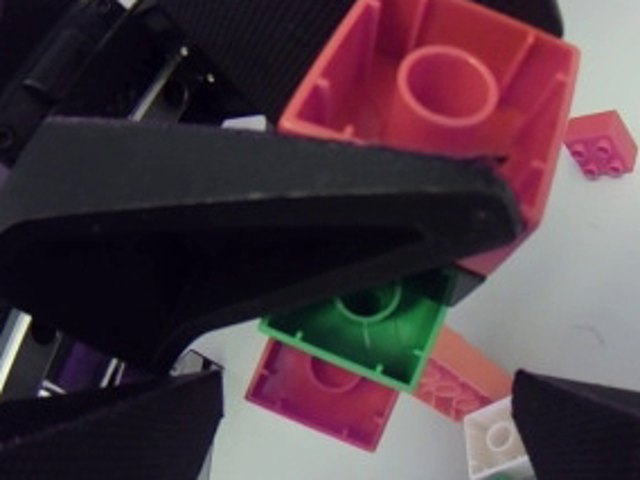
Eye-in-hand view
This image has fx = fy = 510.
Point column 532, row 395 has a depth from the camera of 99 millimeters.
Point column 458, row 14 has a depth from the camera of 65 millimeters.
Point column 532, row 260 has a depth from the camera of 265 millimeters.
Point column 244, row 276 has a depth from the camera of 83 millimeters.
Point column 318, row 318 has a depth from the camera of 91 millimeters.
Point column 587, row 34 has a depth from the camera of 351 millimeters.
